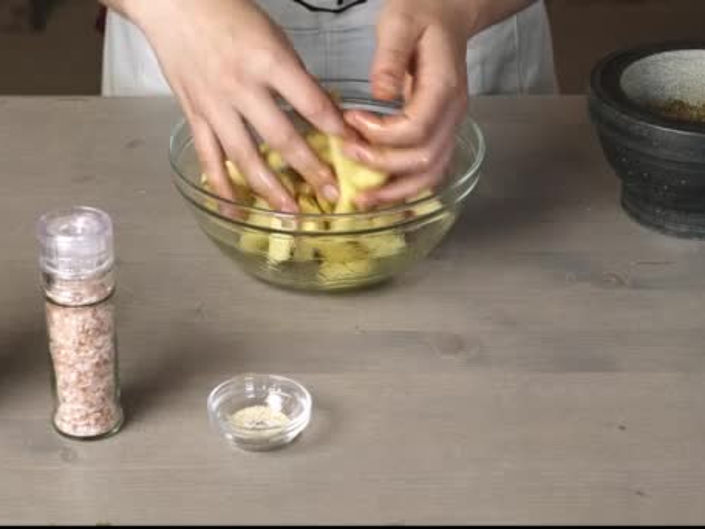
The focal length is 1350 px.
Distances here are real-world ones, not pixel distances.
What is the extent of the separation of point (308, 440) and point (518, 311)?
0.24 m

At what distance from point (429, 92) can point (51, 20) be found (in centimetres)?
263

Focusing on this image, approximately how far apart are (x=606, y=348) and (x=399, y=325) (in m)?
0.16

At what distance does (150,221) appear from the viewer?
1.21m

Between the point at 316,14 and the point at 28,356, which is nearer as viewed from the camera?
the point at 28,356

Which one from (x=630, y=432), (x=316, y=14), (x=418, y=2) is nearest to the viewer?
(x=630, y=432)

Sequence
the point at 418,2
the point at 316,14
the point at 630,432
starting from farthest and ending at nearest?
the point at 316,14
the point at 418,2
the point at 630,432

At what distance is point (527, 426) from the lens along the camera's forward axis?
3.11 ft

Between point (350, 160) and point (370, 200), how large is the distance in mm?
35

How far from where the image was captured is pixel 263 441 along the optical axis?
918 millimetres

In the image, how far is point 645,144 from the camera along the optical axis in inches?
45.0

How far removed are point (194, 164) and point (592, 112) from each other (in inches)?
13.9

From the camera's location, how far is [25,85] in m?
3.17

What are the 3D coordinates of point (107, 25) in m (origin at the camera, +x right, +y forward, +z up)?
(-0.29, 1.61, 0.28)

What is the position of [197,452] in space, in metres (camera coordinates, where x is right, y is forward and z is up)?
(-0.11, 0.92, -0.13)

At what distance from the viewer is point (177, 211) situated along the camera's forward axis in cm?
123

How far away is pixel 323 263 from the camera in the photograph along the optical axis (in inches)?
41.9

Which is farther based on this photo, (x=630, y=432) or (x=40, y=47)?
(x=40, y=47)

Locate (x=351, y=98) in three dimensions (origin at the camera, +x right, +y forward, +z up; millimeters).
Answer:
(-1, 1282, 158)

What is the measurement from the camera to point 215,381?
3.26 feet

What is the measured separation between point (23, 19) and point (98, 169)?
235 centimetres

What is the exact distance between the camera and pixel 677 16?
3.54 metres
